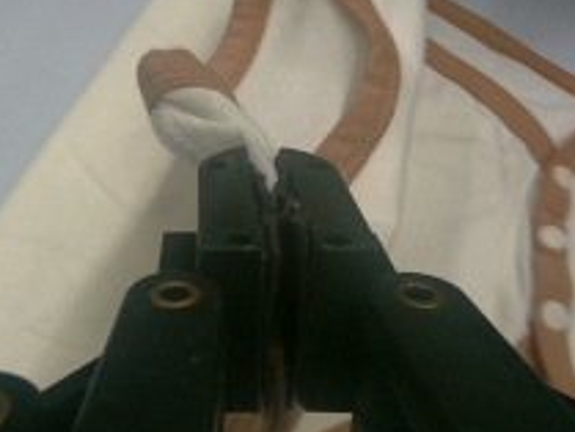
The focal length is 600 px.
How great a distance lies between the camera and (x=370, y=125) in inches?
6.40

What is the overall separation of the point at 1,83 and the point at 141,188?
0.312 ft

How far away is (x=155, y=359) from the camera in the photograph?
62 mm

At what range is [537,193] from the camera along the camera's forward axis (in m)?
0.221

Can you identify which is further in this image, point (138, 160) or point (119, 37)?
point (119, 37)

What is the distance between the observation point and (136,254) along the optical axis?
207mm

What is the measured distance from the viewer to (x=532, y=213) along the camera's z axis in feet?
0.711

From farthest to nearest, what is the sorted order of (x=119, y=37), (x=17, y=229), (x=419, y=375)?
(x=119, y=37) > (x=17, y=229) > (x=419, y=375)

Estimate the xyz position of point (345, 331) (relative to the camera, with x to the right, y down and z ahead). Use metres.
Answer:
(0.007, 0.015, 0.083)

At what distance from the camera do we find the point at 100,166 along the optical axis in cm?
22.8

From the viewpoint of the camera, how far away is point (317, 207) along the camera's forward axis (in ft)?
0.301

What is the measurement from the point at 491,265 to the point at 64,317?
0.142 m

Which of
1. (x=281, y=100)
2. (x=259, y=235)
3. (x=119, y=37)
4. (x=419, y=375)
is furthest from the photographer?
(x=119, y=37)

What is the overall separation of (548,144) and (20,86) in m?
0.219

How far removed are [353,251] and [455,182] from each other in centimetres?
15.4

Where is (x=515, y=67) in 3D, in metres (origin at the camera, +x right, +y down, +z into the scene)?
(0.094, -0.062, 0.260)

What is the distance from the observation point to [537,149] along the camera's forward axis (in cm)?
23.3

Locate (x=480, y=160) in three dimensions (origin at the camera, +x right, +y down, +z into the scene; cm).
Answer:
(7.0, -2.1, 23.2)

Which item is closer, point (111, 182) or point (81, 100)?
point (111, 182)

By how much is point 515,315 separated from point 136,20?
0.675ft

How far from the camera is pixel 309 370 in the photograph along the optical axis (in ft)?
0.276

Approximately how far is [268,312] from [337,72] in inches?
3.86

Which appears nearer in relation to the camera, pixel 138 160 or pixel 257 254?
pixel 257 254
